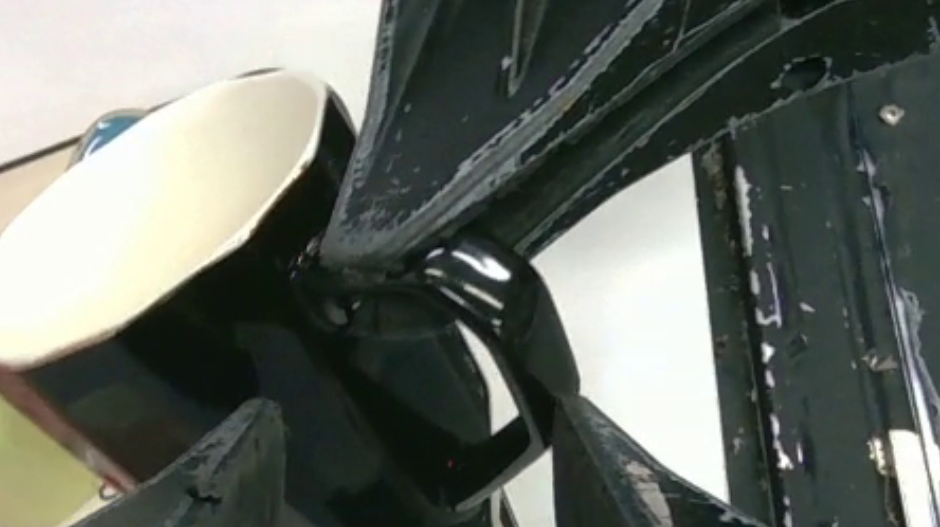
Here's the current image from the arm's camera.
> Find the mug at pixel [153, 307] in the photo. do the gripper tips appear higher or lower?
Lower.
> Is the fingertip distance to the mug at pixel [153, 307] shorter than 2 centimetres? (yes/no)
No.
